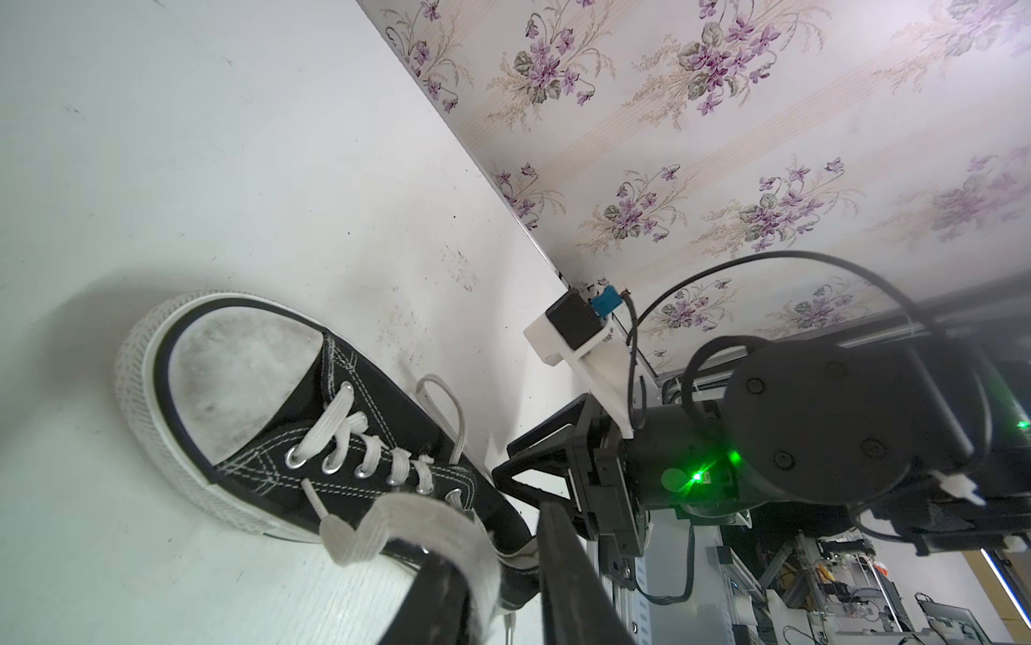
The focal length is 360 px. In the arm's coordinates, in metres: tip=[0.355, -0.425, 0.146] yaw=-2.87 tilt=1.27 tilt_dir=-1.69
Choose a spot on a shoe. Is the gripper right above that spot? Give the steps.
Shoe: at (255, 406)
Spot straight below the gripper: (282, 551)
Gap right in the picture ~ -0.042 m
Gap up in the picture ~ 0.044 m
Picture right, in the arm's axes = (cos(yaw), sin(yaw)) = (cos(-2.87), sin(-2.87)) = (-0.963, -0.268)
Picture up, in the arm's axes = (-sin(yaw), cos(yaw)) = (0.268, -0.963)
Move = gap right * picture right + gap up * picture up = -0.042 * (-0.963, -0.268) + 0.044 * (0.268, -0.963) = (0.052, -0.031) m
Goal = tip + move = (0.355, -0.425) + (0.052, -0.031) = (0.407, -0.456) m
Distance to move = sqrt(0.052**2 + (-0.031)**2) = 0.061 m
Lined up (within 0.02 m)? 0.061 >= 0.02, so no
